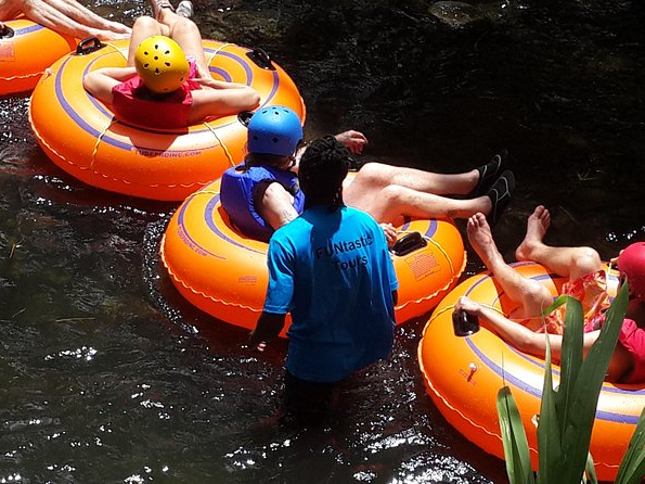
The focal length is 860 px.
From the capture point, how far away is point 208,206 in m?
5.40

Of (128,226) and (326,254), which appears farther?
(128,226)

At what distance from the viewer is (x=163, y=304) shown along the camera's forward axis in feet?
17.6

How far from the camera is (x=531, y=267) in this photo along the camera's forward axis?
16.5 ft

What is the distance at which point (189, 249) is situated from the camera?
517 cm

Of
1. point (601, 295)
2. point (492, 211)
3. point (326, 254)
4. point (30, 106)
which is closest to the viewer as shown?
point (326, 254)

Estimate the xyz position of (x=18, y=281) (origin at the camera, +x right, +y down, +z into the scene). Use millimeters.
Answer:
(-1905, 248, 5432)

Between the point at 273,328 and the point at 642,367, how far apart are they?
1849 mm

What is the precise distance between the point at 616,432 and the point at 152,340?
2.61 m

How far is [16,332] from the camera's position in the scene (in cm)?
505

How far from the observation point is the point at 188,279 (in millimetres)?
5121

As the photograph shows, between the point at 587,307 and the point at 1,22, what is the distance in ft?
17.2

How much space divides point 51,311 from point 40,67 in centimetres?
274

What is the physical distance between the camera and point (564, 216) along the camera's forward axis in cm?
641

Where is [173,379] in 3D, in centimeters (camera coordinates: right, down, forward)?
(-83, 76, 480)

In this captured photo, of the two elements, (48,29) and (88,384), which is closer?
(88,384)

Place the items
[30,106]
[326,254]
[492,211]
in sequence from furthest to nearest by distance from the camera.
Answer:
[30,106]
[492,211]
[326,254]

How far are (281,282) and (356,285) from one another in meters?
0.38

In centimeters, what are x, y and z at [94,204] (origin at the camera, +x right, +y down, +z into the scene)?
(-163, -27, 618)

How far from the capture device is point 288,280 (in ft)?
12.3

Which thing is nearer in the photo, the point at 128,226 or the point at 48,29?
the point at 128,226

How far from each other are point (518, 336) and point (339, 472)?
1157 millimetres

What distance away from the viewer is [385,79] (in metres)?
8.05
